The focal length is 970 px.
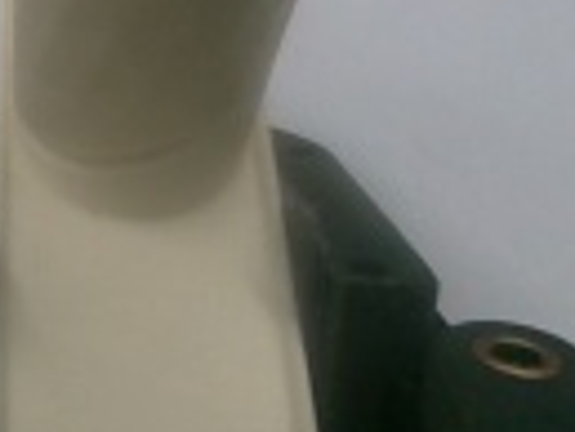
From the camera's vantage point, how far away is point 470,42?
26.6cm

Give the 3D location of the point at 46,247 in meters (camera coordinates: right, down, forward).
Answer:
(-0.022, 0.003, 0.088)

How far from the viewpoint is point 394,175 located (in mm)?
238

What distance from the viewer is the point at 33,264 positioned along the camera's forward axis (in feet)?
0.28

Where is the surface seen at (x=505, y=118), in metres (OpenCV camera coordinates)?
(0.050, -0.024, 0.251)

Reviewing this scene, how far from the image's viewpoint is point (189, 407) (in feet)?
0.27

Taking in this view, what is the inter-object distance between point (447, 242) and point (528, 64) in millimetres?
61

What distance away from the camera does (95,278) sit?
87 millimetres

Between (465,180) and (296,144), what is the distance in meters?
0.14

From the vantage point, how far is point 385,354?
85 mm

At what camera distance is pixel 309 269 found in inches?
3.52

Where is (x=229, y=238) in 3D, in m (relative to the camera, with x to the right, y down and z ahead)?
(-0.006, 0.002, 0.092)

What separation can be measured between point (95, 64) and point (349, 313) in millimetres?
30

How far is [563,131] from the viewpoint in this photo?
25.0cm

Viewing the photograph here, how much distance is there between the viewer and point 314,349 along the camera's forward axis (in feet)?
0.29
